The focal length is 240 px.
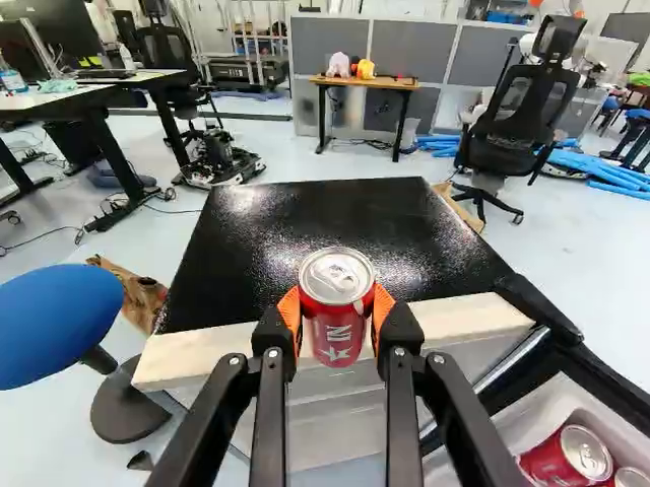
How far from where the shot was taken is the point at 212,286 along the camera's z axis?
0.994 feet

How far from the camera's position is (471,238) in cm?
39.2

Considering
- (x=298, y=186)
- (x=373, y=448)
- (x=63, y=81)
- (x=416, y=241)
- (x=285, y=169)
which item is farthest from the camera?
(x=285, y=169)

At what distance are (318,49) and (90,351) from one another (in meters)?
3.058

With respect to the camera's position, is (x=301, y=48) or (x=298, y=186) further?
(x=301, y=48)

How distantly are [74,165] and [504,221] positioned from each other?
4.073 meters

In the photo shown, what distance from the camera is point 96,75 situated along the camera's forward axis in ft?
4.946

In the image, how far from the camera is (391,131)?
2.851m

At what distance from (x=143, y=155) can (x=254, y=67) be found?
311.6cm

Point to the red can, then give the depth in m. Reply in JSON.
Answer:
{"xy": [338, 309], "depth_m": 0.154}

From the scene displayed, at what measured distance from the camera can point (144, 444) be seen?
31.11 inches

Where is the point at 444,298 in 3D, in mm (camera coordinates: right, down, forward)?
(136, 55, 300)

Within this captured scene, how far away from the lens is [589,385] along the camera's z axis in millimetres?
249

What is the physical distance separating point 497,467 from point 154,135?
4094 millimetres

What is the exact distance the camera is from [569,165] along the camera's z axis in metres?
2.451

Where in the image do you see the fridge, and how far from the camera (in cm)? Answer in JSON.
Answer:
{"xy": [336, 228], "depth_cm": 40.0}

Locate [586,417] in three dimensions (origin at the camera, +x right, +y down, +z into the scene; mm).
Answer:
(278, 180, 255)

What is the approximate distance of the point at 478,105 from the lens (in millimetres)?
2214

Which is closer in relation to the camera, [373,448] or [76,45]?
[373,448]
